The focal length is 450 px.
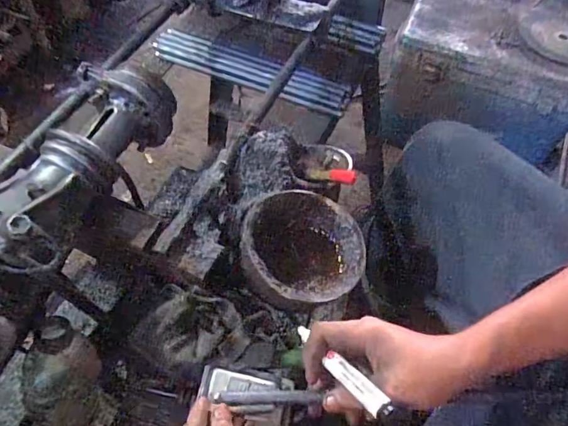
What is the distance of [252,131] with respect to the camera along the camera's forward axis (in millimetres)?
498

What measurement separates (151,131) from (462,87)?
2.970ft

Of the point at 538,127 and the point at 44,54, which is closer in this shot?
the point at 538,127

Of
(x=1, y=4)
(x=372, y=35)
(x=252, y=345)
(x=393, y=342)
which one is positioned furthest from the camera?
(x=1, y=4)

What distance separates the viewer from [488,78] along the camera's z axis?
43.55 inches

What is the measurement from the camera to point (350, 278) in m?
0.45

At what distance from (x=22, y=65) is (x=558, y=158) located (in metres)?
1.68

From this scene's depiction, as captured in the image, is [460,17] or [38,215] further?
[460,17]

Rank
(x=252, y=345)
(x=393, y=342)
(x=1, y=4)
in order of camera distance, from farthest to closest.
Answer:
1. (x=1, y=4)
2. (x=252, y=345)
3. (x=393, y=342)

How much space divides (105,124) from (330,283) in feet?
0.91

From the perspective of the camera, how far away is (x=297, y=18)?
0.58 meters

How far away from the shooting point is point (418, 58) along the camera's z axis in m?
1.13

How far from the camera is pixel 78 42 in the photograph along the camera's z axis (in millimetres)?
1658

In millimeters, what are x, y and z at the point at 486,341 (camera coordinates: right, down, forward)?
(166, 105, 365)

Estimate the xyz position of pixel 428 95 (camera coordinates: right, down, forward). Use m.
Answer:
(0.368, -0.299, 1.132)

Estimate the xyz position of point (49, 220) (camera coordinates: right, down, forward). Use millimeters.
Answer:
(-203, 6, 386)

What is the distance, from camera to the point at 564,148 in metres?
1.17

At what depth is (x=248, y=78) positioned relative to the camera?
26.22 inches

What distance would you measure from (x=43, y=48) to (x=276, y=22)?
1.30 metres

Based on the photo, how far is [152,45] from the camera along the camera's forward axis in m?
0.70

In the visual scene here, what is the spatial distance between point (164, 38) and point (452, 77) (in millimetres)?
750

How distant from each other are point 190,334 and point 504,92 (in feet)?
3.34
